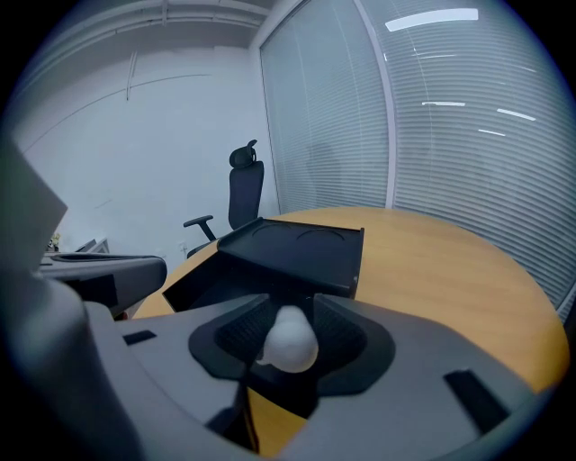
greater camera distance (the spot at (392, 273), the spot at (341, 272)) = the spot at (392, 273)
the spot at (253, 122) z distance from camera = 42.6 inches
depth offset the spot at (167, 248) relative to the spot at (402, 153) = 27.6 inches
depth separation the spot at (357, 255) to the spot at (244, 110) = 33.5 inches
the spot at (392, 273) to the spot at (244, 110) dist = 62.4 inches
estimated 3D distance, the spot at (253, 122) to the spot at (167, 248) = 60.7 inches
